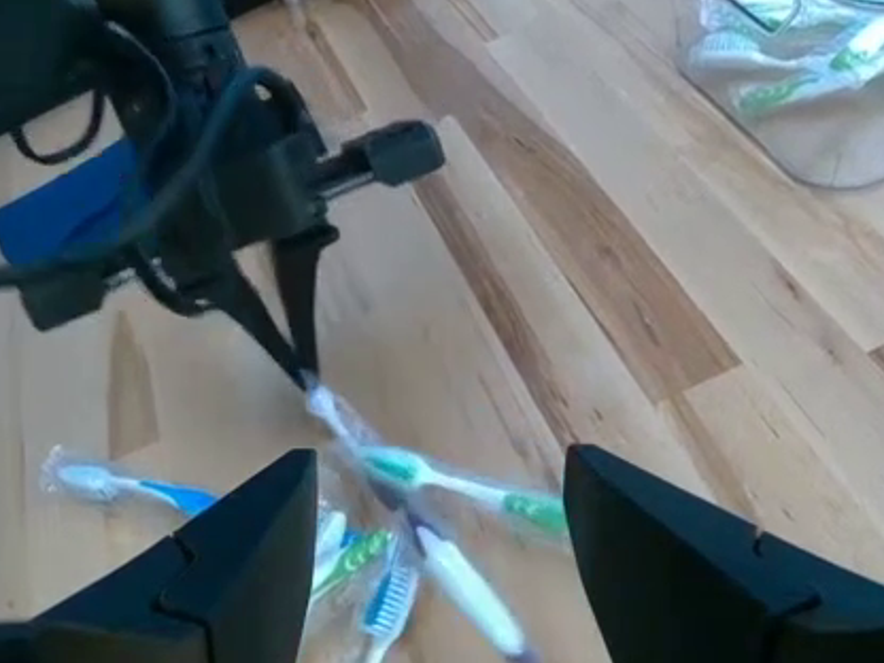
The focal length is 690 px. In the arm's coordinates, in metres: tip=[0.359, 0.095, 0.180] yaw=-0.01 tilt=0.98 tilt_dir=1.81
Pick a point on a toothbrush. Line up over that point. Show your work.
Toothbrush: at (436, 481)
Going straight down, the gripper lands at: (582, 657)
Offset right in the image ≈ -0.053 m
Offset up in the image ≈ 0.075 m
Image right, in the arm's axes = (cos(yaw), sin(yaw)) = (cos(-0.01), sin(-0.01)) = (1.000, -0.010)
Image up, in the arm's axes = (-sin(yaw), cos(yaw)) = (0.010, 1.000)
Move = offset right · image right + offset up · image up = -0.053 · (1.000, -0.010) + 0.075 · (0.010, 1.000) = (-0.052, 0.076) m
Target = tip + move = (0.359, 0.095) + (-0.052, 0.076) = (0.307, 0.171) m
Length of the move = √((-0.052)² + 0.076²) = 0.092 m
Lined up before moving (within 0.02 m)? 0.092 ≥ 0.02, so no
